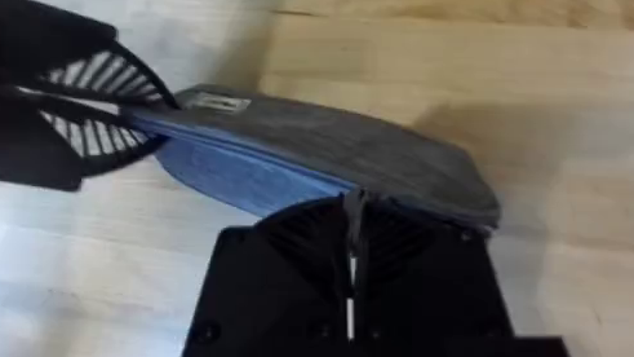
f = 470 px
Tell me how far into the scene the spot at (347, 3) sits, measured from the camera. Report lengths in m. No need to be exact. Close to 0.33 m.
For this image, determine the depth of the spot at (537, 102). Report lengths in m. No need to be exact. About 0.30 m from the camera.
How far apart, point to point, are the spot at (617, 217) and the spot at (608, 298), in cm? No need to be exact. ~5 cm
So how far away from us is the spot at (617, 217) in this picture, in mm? Roughly 289 mm.
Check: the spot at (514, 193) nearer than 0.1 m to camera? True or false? false
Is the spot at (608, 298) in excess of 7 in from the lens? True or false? true
